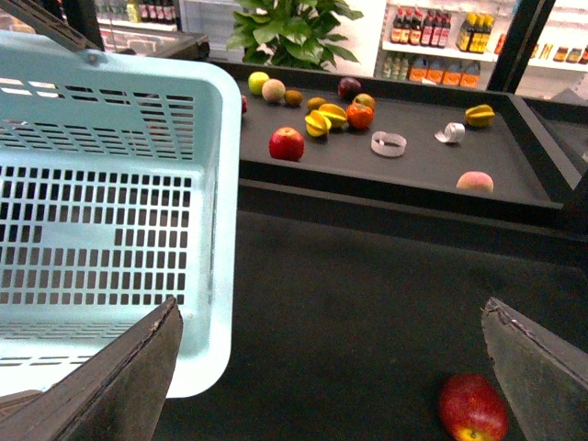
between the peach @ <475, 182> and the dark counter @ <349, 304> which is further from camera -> The peach
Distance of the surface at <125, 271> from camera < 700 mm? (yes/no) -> Yes
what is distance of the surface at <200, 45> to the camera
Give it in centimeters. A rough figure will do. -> 138 cm
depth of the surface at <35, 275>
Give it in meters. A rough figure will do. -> 0.44 m
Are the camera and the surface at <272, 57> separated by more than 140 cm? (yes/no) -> Yes
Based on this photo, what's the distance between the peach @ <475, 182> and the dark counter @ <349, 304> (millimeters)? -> 459 mm
